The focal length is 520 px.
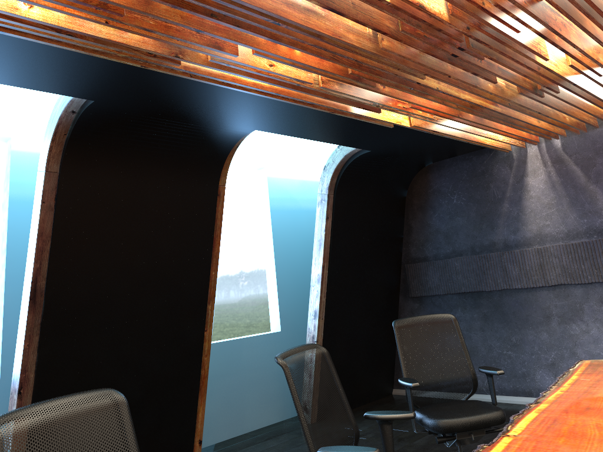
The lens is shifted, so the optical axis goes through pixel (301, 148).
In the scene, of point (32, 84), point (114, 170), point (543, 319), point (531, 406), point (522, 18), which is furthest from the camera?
point (543, 319)

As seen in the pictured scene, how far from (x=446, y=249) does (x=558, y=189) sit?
1.66m

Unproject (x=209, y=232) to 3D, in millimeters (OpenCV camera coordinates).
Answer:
(-915, 837, 5129)

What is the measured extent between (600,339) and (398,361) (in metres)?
2.71

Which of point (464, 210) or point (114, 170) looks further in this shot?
point (464, 210)

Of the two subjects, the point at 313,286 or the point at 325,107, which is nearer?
the point at 325,107

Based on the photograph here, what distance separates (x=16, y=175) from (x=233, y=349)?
315cm

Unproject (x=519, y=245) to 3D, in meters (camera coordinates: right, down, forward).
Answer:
(2.64, 1.18, 6.27)

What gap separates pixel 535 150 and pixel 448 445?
3.75m

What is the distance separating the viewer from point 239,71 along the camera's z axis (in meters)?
3.35

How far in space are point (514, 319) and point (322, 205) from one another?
267 centimetres

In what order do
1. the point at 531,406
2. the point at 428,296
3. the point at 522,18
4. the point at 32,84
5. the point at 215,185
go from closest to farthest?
the point at 531,406 → the point at 522,18 → the point at 32,84 → the point at 215,185 → the point at 428,296

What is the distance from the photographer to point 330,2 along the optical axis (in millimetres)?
2668

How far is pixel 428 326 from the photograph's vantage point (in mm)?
4253

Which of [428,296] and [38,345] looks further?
[428,296]

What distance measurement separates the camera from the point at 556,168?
19.9ft

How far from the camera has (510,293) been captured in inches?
247

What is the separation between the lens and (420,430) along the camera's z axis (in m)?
3.75

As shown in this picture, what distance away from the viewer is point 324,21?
116 inches

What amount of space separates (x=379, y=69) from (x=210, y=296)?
2.98m

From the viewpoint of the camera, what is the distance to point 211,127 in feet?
15.3

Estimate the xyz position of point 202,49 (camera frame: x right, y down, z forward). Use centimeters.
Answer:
(-57, -58, 300)

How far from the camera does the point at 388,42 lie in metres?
3.24
